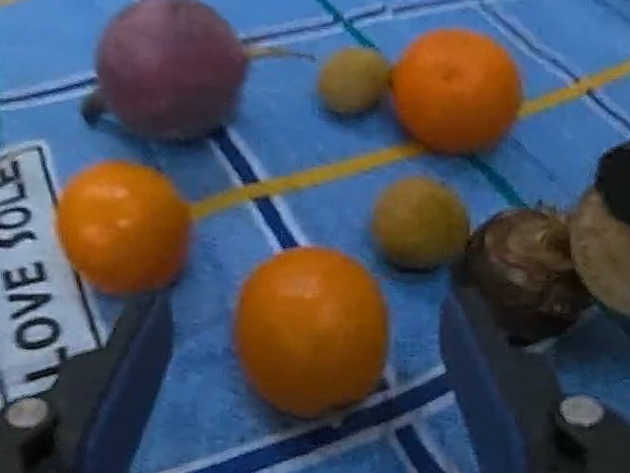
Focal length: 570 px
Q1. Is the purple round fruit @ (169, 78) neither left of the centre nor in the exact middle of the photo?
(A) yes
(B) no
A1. (B) no

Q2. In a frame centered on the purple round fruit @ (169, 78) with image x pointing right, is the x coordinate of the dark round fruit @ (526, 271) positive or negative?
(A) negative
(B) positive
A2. (B) positive

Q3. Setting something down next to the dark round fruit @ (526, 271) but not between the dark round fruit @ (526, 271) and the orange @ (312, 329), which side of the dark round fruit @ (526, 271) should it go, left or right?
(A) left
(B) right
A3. (B) right

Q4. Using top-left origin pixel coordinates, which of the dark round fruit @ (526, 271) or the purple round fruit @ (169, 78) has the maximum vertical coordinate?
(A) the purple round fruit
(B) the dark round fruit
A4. (B) the dark round fruit

